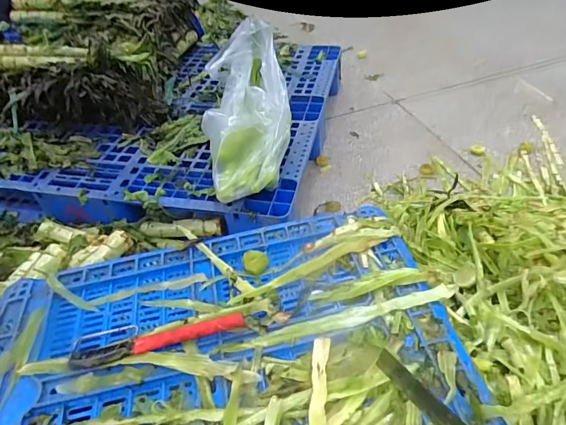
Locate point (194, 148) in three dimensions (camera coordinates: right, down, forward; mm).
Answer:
(-259, -188, 1172)

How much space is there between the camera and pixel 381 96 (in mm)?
1566

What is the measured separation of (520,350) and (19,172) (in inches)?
50.93

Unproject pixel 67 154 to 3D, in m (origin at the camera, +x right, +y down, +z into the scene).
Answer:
(-0.645, -0.173, 1.197)

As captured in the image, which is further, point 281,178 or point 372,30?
point 372,30

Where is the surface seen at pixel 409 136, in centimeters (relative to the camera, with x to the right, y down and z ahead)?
(43.8, -26.4, 138.8)

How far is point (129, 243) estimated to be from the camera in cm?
91.5

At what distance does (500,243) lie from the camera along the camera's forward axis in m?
0.721

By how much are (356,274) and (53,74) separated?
44.03 inches

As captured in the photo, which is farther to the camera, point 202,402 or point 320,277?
point 320,277

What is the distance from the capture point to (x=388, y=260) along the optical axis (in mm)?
557

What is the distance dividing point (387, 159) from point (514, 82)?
675mm

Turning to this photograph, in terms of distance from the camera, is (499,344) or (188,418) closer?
(188,418)

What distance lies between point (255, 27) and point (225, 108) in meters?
0.264

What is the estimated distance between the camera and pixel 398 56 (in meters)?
2.077

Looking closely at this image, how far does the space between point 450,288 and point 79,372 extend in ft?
1.541

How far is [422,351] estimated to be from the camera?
18.13 inches

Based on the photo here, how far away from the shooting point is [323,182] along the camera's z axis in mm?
1239

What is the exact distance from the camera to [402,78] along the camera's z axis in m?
1.996

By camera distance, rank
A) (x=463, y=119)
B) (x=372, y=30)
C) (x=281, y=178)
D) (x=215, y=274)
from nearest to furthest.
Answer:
(x=215, y=274), (x=281, y=178), (x=463, y=119), (x=372, y=30)

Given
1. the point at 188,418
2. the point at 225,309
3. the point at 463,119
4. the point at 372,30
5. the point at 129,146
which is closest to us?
the point at 188,418

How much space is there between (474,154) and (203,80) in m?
0.987

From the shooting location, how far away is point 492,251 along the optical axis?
73.0 centimetres
